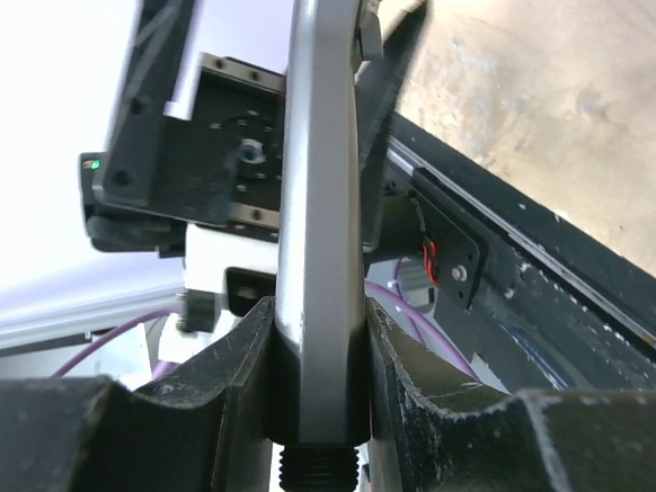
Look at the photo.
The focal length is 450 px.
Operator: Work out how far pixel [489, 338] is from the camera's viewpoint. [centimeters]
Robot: 36.2 centimeters
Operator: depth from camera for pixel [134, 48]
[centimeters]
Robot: 20.6 centimeters
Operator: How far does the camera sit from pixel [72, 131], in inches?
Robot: 22.2 inches
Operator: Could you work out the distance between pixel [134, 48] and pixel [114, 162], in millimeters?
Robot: 58 millimeters
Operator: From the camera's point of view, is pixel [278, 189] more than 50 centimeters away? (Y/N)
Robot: N
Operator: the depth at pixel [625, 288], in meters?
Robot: 0.248 meters
